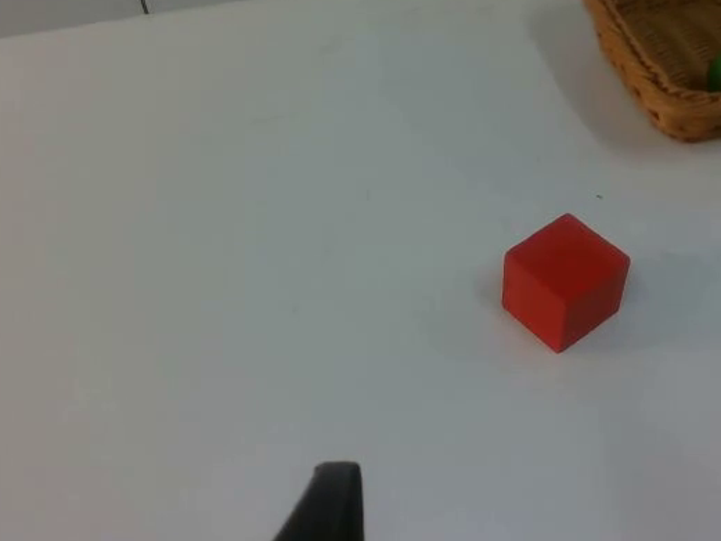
<question>Estimate the camera's range to point (698, 328). (in inches) Round it. Return JSON.</question>
<answer>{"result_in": 19}</answer>
<question>How distant is point (703, 58) from point (256, 82), in inches? Round it. Return JSON.</question>
<answer>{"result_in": 13}</answer>
<question>is the camera less than 12in away from point (256, 82)
Return JSON.</question>
<answer>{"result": false}</answer>
<question>What's the distance from my viewpoint to point (305, 17), in inches? Round it. Return JSON.</question>
<answer>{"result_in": 28}</answer>
